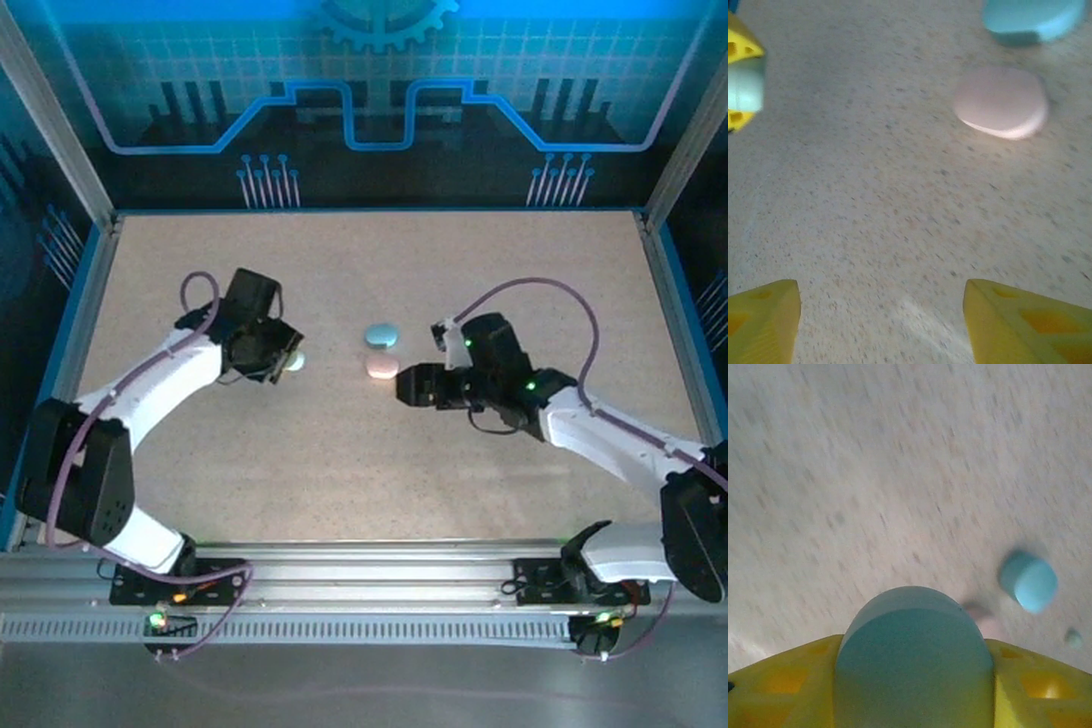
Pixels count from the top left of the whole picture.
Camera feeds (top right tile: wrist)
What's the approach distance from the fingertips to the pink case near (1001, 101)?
117 mm.
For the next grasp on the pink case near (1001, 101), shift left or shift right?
Hmm, right.
